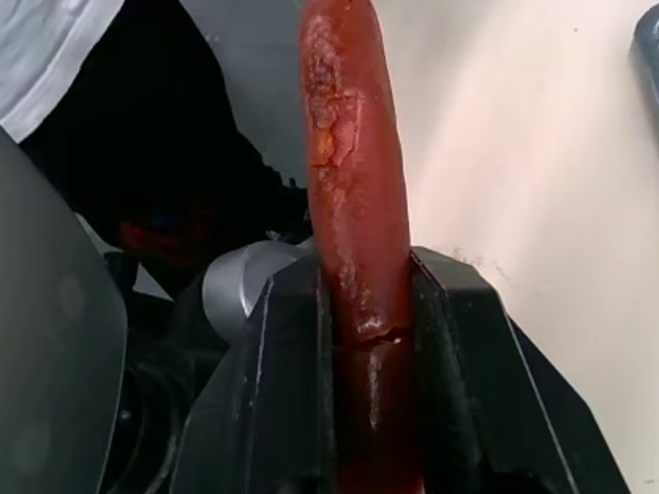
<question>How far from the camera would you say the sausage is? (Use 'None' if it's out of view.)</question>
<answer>84 mm</answer>
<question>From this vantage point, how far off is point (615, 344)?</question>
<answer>229 mm</answer>
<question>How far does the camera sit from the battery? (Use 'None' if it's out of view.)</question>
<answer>None</answer>
